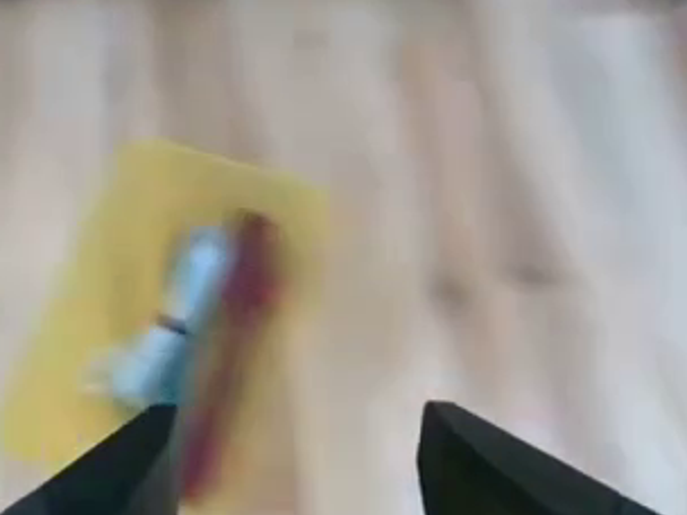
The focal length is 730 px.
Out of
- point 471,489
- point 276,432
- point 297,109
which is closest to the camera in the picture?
point 471,489

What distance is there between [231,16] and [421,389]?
0.299 metres

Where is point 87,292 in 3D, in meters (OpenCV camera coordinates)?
(-0.153, 0.020, 0.412)

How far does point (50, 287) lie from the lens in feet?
1.413

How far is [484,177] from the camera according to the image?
1.562ft

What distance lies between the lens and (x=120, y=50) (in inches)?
20.07

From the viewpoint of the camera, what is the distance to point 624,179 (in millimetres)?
477

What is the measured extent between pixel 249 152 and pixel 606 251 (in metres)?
0.225

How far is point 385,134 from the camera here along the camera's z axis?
489 millimetres

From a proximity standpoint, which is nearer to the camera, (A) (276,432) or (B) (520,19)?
(A) (276,432)

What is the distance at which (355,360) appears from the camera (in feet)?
1.371

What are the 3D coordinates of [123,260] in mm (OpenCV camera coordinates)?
(-137, 2, 433)

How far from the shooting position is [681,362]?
0.423 meters

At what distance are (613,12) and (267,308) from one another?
31.5 cm

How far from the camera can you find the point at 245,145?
0.478 m

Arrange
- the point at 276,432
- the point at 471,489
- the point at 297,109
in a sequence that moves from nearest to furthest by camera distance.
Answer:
the point at 471,489, the point at 276,432, the point at 297,109

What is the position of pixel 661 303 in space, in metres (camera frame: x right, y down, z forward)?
(0.176, 0.027, 0.438)

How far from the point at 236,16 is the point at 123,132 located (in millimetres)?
121

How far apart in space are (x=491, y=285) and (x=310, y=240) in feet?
0.358

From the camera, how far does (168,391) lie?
397 millimetres

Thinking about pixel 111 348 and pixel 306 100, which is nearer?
pixel 111 348

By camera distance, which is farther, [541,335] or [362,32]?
[362,32]

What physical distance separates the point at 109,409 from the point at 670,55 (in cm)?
42.3
